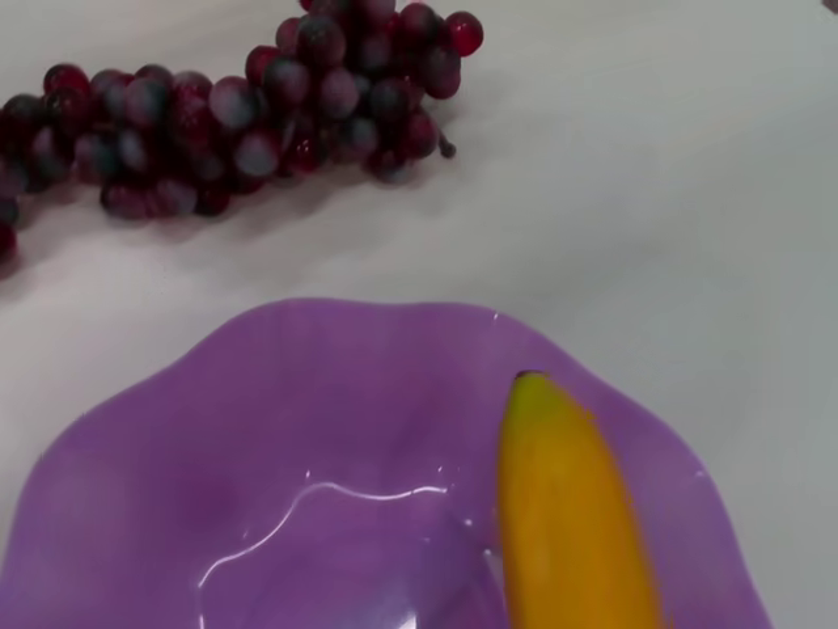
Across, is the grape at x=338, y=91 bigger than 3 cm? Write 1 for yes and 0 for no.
0

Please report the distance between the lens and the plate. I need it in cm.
26.5 cm

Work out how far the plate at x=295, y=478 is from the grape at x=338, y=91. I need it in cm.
14.5 cm

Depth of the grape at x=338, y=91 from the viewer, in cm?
30.2 cm

